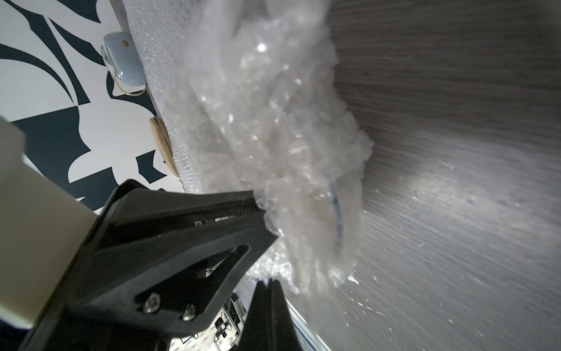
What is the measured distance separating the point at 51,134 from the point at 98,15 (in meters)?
0.282

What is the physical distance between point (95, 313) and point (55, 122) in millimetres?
617

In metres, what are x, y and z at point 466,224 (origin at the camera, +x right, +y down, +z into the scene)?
(0.091, 0.021, 0.092)

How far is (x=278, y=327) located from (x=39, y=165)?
69.9 cm

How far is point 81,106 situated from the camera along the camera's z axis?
48.4 cm

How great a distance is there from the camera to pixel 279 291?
84mm

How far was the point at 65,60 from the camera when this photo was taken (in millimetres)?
442

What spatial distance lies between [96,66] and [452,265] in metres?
0.704

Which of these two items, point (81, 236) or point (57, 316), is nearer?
point (57, 316)

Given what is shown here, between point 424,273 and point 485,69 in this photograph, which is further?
point 424,273

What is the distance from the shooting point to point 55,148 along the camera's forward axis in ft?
1.575

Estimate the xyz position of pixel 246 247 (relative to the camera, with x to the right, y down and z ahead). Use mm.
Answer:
(-13, 32, 95)

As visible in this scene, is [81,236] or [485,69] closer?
[485,69]

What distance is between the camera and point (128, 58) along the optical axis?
14.34 inches

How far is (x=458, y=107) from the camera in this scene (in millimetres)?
77

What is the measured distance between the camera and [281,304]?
0.077 meters

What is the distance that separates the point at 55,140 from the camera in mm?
475
